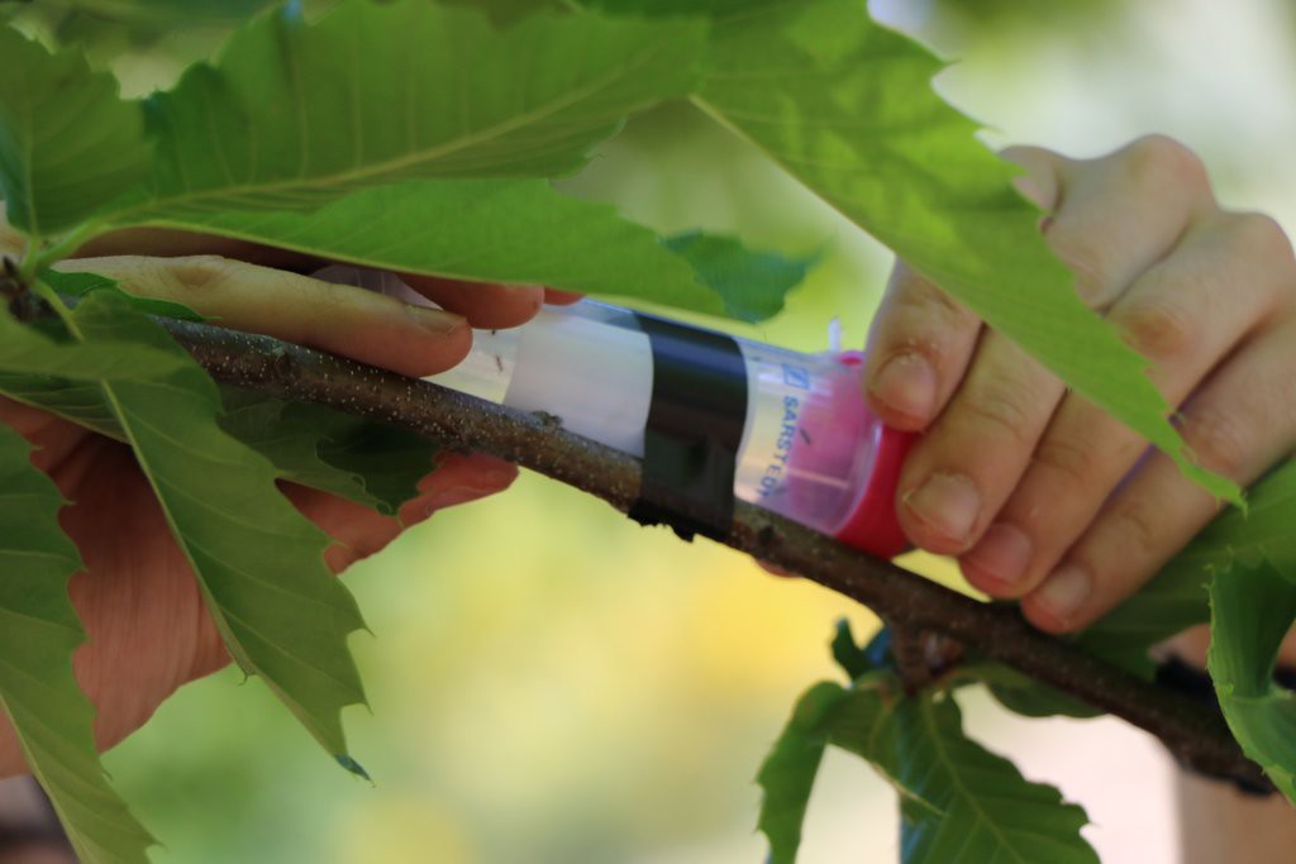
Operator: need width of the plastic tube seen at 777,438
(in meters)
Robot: 0.026 meters
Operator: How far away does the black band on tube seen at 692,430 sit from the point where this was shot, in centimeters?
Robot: 30.2 centimeters
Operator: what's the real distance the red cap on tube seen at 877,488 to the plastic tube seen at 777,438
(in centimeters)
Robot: 2.1 centimeters
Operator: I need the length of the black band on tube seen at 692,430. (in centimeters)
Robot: 3.4 centimeters
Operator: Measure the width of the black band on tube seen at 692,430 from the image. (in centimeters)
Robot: 1.6 centimeters
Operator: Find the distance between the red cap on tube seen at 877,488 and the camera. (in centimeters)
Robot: 32.7 centimeters
